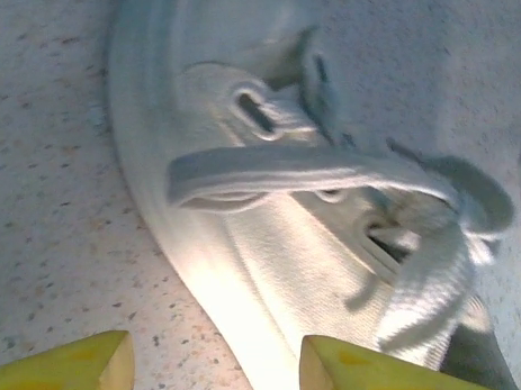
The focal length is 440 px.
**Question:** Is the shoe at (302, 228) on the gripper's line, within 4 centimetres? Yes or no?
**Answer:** Yes

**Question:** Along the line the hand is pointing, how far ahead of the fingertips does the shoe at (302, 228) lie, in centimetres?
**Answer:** 5.8 centimetres

